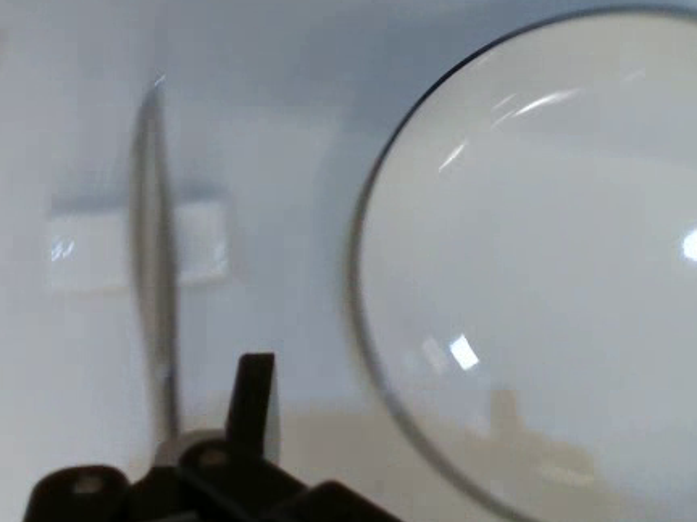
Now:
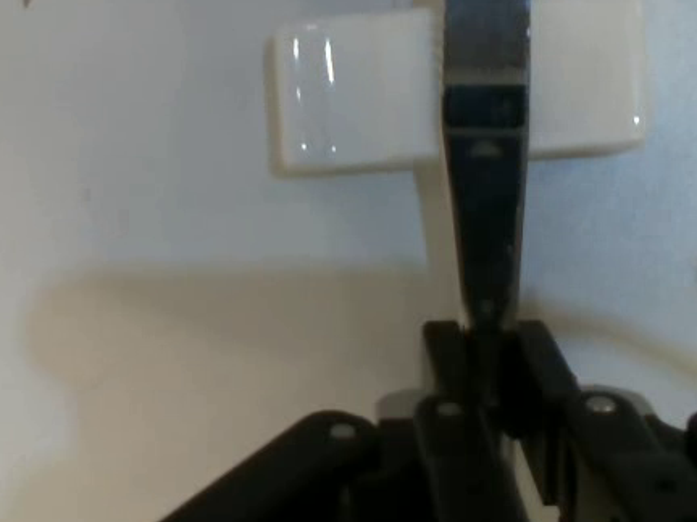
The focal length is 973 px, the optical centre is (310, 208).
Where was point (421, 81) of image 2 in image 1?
[121, 246]
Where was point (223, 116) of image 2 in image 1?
[26, 264]
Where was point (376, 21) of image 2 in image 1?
[98, 215]
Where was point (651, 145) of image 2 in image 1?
[246, 280]
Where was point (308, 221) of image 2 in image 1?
[69, 322]
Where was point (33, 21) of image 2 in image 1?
out of view
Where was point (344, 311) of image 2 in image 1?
[86, 372]
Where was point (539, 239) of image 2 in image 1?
[189, 331]
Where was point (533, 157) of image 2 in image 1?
[177, 286]
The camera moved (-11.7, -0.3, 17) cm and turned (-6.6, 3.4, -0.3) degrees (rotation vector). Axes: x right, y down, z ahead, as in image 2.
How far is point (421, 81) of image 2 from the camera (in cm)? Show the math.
Match in image 1: (121, 246)
Lens distortion: small
Without the rotation = (121, 246) rotated by (6.6, -3.4, 0.3) degrees = (60, 132)
Disparity in x = 60 − 421 = -361 px
Pixels from centre = 60 − 310 = -250 px
Depth = (focal length × move right − pixels from centre × move ahead) ÷ disparity = (973 × (-11.7) − (-250) × 17) ÷ (-361) = (-11384.1 − (-4250)) ÷ (-361) = -7134.1 ÷ (-361) = 19.8 cm
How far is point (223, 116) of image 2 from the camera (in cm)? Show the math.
Match in image 1: (26, 264)
Lens distortion: small
Without the rotation = (26, 264) rotated by (6.6, -3.4, 0.3) degrees = (-38, 150)
Disparity in x = -38 − 223 = -261 px
Pixels from centre = -38 − 310 = -348 px
Depth = (focal length × move right − pixels from centre × move ahead) ÷ disparity = (973 × (-11.7) − (-348) × 17) ÷ (-261) = (-11384.1 − (-5916)) ÷ (-261) = -5468.1 ÷ (-261) = 21.0 cm
